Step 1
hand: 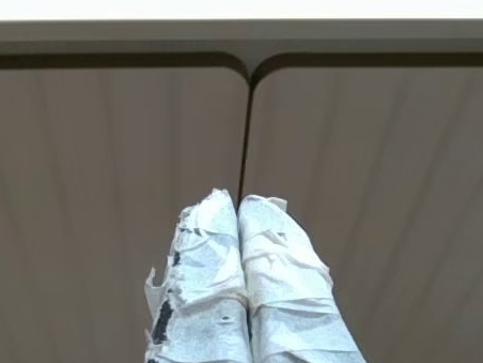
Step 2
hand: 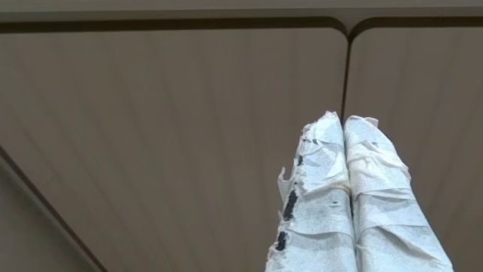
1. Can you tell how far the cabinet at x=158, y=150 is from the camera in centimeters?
62.9 centimetres
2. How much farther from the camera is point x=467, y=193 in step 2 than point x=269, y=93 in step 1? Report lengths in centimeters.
18.2 centimetres
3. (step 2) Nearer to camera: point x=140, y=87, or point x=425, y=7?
Point x=425, y=7
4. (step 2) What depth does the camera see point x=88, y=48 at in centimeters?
49.8 centimetres
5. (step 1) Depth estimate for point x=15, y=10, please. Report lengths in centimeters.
43.7 centimetres
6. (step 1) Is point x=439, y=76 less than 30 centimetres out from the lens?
No
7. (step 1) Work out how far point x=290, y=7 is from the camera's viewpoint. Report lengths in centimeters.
45.5 centimetres
